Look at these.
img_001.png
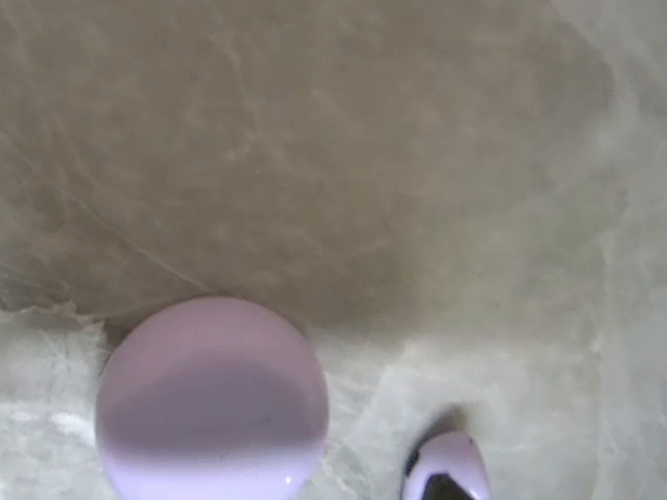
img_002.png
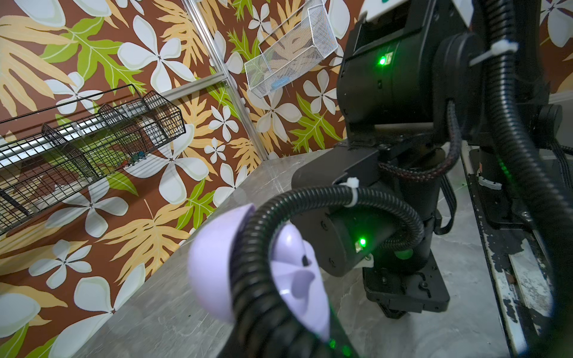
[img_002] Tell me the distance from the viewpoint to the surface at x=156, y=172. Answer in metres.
approx. 0.636 m

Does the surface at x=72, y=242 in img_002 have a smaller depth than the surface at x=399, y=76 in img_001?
no

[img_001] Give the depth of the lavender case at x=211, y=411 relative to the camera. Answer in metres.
approx. 0.104 m

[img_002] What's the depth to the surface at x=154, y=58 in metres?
approx. 0.652 m

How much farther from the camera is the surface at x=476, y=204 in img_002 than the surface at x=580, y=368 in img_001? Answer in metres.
0.161 m

